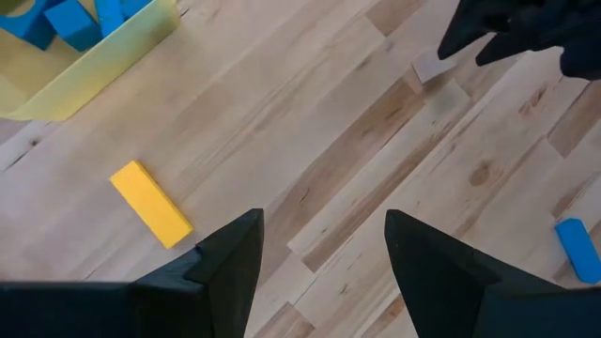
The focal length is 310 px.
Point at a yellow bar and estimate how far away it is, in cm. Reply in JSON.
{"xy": [150, 203], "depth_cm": 29.5}
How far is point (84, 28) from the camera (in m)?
0.28
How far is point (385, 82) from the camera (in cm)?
35.0
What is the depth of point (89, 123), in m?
0.30
